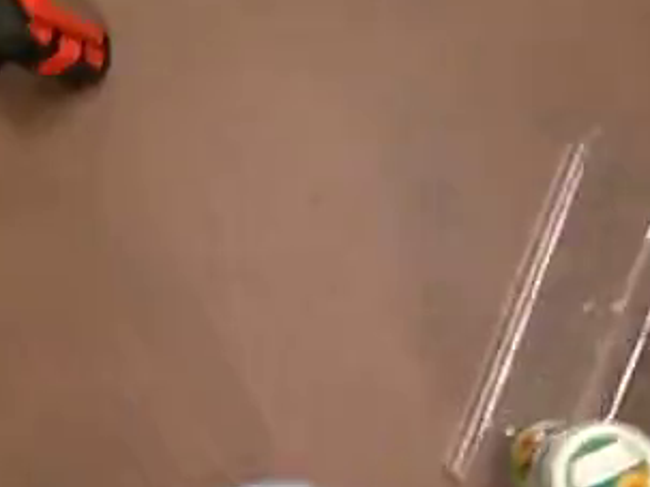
measured distance point (533,119) to point (404,187) (metres) = 0.095
measured distance point (99,299) to point (374,93) (metres) = 0.228
point (61,74) observed depth (metres) = 0.547
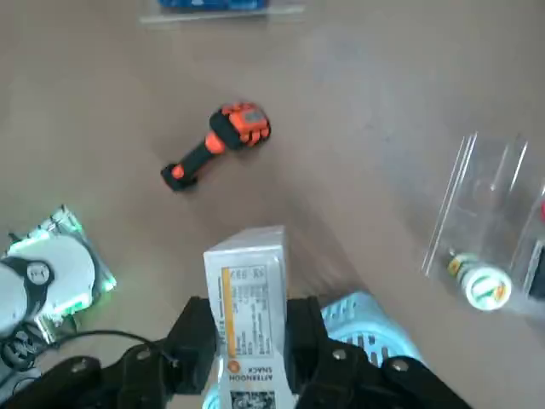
measured distance point (480,387) to point (188,25) (metres) = 0.812
measured distance point (180,144) to point (324,224) (metres) = 0.301
point (186,244) observed depth (metres) = 0.643
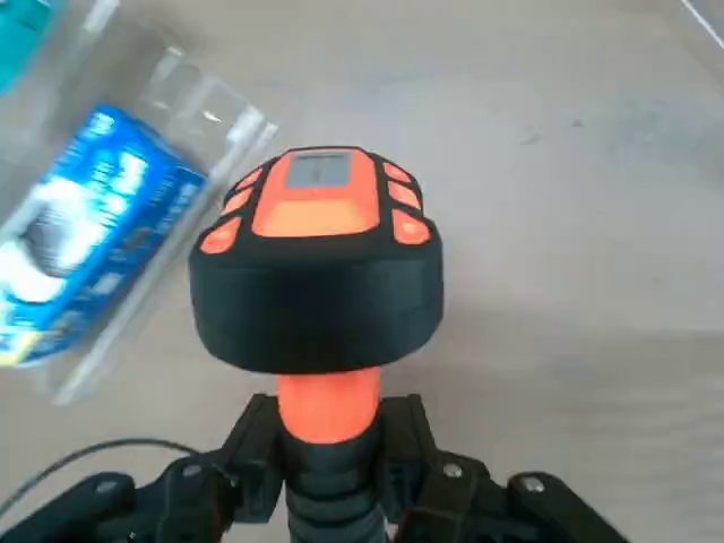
measured distance point (24,292) to point (673,128) (metres) = 0.474
measured distance point (45,459) to point (3,247) (metres) = 0.219
point (690,246) observed depth (metres) = 0.336
